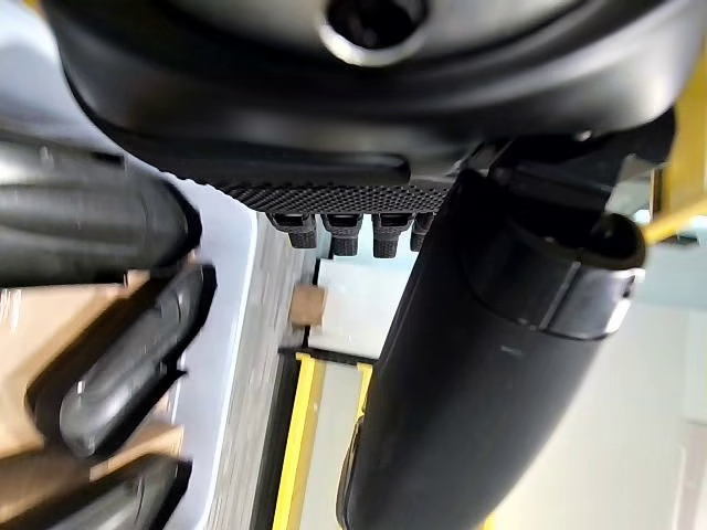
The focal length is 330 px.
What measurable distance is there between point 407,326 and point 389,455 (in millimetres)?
33

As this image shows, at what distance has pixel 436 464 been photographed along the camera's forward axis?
0.075 m

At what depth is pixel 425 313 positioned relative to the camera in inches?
2.63

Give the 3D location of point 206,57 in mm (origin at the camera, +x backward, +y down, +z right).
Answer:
(-43, -28, -21)

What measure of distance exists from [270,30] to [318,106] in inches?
0.40

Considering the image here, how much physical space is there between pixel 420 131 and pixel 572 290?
35mm

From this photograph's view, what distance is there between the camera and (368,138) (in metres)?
0.052

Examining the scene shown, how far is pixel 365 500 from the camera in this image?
0.091m

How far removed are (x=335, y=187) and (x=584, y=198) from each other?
0.155 ft

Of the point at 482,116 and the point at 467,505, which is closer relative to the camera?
the point at 482,116

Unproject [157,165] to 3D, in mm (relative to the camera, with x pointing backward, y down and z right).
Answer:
(-61, -21, -39)

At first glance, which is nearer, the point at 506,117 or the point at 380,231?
the point at 506,117

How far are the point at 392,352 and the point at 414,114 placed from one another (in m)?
0.051

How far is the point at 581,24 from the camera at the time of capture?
1.48 inches

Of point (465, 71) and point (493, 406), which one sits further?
point (493, 406)

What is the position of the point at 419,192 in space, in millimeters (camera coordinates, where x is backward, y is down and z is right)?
(-81, -21, 12)

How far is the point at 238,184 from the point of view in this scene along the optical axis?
0.074 metres

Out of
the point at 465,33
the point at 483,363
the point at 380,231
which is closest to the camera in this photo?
the point at 465,33

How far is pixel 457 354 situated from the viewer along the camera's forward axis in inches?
2.54

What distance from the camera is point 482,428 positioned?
6.9 centimetres

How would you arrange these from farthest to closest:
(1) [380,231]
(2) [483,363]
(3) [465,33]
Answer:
1. (1) [380,231]
2. (2) [483,363]
3. (3) [465,33]

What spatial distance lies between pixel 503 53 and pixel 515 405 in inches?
2.33

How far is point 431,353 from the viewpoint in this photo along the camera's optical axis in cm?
6.7
